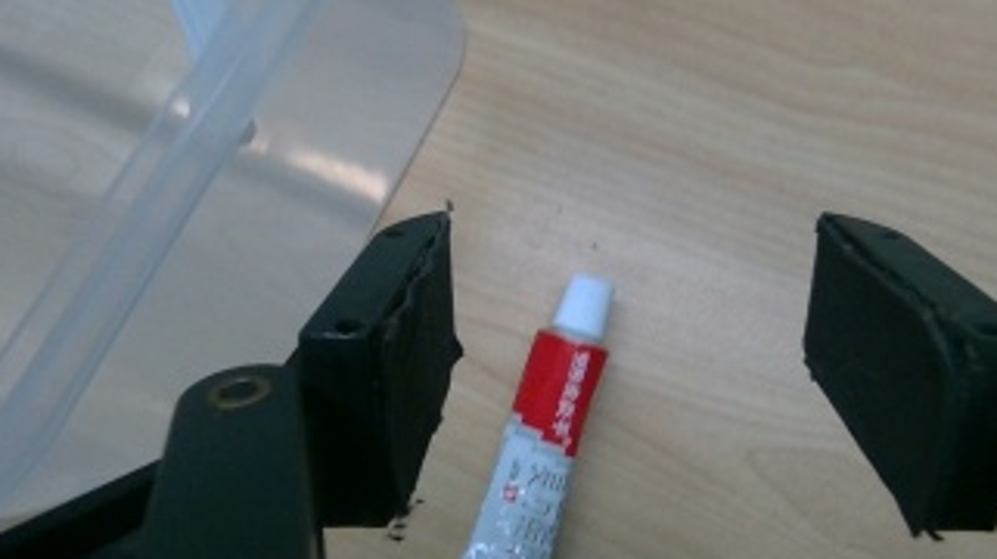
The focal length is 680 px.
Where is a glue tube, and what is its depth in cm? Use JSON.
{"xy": [514, 541], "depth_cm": 17.4}
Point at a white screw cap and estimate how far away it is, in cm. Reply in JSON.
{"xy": [585, 302], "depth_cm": 19.5}
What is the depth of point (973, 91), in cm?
22.2
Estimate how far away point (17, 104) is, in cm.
23.0
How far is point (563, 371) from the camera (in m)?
0.186
